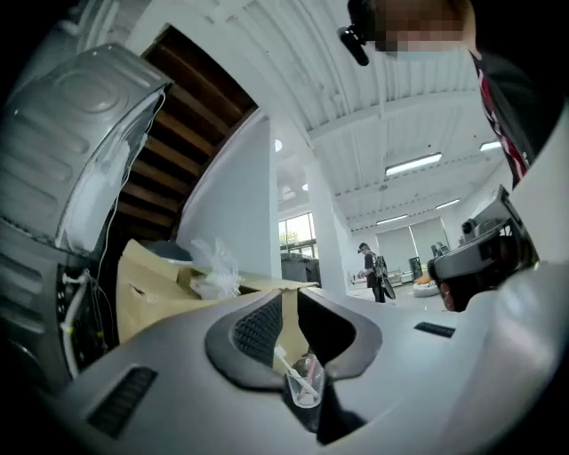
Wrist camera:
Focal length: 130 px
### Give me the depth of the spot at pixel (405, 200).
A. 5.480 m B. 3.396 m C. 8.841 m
B. 3.396 m

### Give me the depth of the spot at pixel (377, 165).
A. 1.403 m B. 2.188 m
B. 2.188 m

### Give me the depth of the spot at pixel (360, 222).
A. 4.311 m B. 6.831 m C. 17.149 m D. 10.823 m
A. 4.311 m

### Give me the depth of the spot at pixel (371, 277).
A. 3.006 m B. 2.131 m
B. 2.131 m

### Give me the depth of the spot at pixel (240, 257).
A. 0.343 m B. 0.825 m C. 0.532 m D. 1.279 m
B. 0.825 m

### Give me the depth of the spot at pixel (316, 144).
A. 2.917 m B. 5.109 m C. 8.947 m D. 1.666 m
D. 1.666 m

